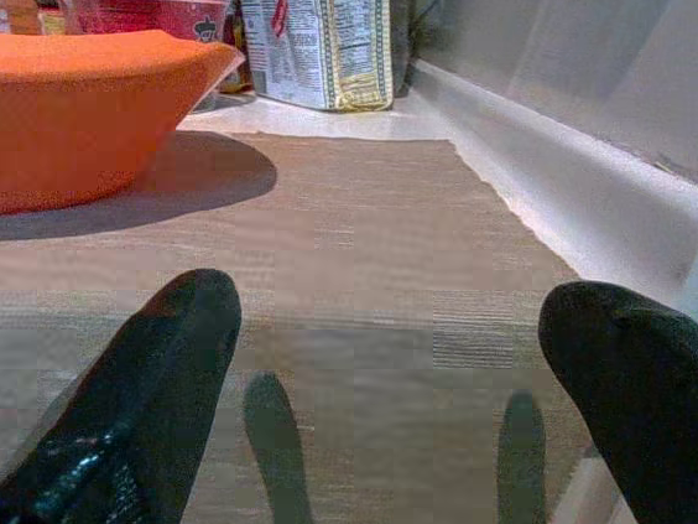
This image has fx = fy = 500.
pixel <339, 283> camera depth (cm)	15.0
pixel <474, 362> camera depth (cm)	13.7
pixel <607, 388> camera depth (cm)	8.1
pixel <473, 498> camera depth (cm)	16.8
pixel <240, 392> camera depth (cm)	14.2
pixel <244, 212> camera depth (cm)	20.1
